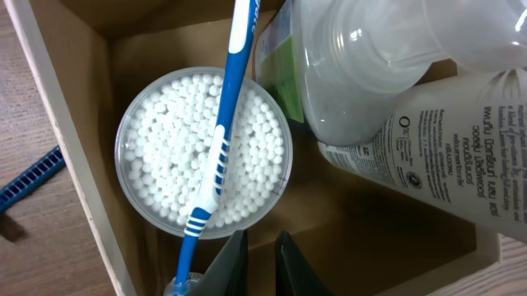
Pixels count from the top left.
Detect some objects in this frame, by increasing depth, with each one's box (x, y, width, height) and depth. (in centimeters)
- clear plastic bottle: [293, 0, 234, 146]; 9.1 cm
- white plastic bottle: [319, 69, 208, 174]; 9.4 cm
- blue and white toothbrush: [173, 0, 87, 295]; 10.3 cm
- round cotton swab container: [114, 67, 178, 172]; 12.3 cm
- cardboard box: [7, 0, 492, 296]; 13.9 cm

